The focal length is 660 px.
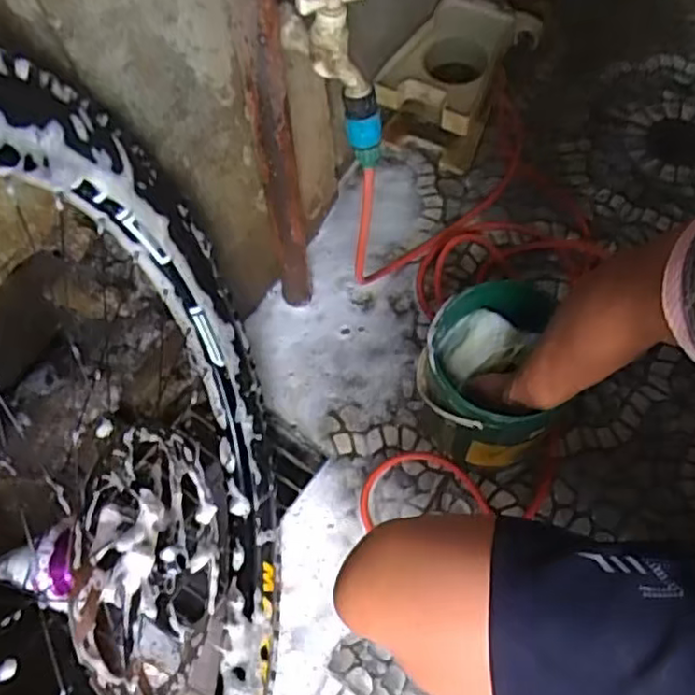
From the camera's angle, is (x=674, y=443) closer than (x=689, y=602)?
No

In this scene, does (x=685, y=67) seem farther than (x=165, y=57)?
Yes

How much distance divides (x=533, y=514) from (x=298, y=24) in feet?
1.980

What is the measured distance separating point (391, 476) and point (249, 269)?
34.4cm

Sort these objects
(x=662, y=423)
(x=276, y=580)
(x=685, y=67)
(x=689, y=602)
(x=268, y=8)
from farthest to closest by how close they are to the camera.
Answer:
(x=685, y=67) > (x=662, y=423) > (x=276, y=580) > (x=268, y=8) > (x=689, y=602)

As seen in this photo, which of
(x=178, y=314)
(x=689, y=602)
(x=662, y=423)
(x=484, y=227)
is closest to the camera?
(x=689, y=602)

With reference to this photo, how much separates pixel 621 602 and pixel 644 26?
1030 millimetres

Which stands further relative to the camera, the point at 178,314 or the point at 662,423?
the point at 662,423

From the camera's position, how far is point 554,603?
475mm

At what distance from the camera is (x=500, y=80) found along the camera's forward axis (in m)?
1.084

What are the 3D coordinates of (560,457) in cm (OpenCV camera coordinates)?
(27.7, 14.3, 83.7)

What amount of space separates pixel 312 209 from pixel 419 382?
336 millimetres

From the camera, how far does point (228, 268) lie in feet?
2.870

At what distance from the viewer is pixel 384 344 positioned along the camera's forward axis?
36.88 inches

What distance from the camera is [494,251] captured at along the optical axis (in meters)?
0.986

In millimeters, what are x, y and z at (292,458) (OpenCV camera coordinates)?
(-74, 153, 892)

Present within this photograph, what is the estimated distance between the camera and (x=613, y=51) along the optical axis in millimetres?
1119

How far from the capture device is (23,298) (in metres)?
0.698

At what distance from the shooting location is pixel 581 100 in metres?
1.109

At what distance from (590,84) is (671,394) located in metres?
0.551

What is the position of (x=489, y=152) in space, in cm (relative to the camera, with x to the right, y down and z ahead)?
(22.8, -30.7, 107.6)

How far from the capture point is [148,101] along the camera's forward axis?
612 mm

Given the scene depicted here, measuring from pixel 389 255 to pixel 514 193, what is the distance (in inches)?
8.71
